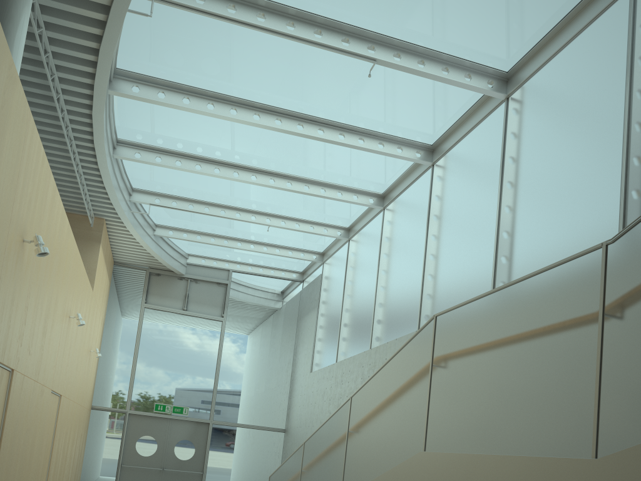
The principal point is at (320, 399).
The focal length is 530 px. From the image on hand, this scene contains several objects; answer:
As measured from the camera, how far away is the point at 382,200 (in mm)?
9470

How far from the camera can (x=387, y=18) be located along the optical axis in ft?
17.7

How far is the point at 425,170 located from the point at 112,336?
8.29 m

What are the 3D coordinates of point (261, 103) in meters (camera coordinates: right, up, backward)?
(-0.77, 3.86, -6.94)

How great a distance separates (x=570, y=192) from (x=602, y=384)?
3.42 m

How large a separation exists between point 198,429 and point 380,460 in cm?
945

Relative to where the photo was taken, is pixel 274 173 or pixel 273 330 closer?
pixel 274 173

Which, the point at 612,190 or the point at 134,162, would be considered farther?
the point at 134,162

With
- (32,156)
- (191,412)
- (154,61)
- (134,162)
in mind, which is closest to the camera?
(32,156)

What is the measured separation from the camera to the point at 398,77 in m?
6.31

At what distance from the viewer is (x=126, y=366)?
12.8m

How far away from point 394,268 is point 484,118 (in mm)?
2585

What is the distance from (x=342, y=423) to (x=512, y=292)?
2.68 meters

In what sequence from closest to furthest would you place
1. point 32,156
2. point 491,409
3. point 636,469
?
point 636,469
point 491,409
point 32,156

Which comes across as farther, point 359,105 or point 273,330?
point 273,330

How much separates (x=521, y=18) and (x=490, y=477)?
16.3 feet

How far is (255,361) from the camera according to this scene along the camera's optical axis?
1376 centimetres

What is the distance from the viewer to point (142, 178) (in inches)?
365

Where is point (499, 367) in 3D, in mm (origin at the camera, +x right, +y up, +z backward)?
(1045, 190, -3111)

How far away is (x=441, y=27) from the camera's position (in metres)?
5.49

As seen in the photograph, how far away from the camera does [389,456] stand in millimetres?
4322

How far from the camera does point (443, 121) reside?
713cm

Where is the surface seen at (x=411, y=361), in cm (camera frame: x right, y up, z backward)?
(72, 30, -418)
